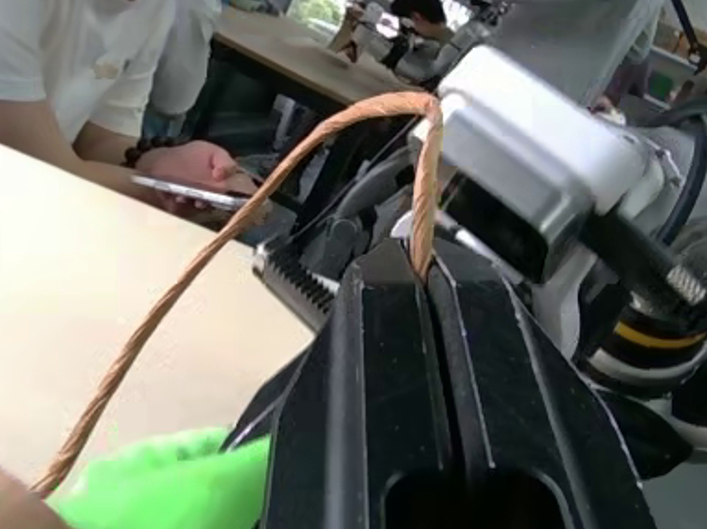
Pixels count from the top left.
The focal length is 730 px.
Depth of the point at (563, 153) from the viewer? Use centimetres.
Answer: 15.2 centimetres
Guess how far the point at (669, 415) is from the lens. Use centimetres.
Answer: 35.4 centimetres
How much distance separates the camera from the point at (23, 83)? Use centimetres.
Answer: 70.6 centimetres
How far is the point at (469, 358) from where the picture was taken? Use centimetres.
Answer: 6.8 centimetres
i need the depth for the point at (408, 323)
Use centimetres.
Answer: 7.2 centimetres
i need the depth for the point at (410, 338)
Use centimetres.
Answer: 7.0 centimetres
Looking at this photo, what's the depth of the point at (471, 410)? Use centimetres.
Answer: 6.4 centimetres
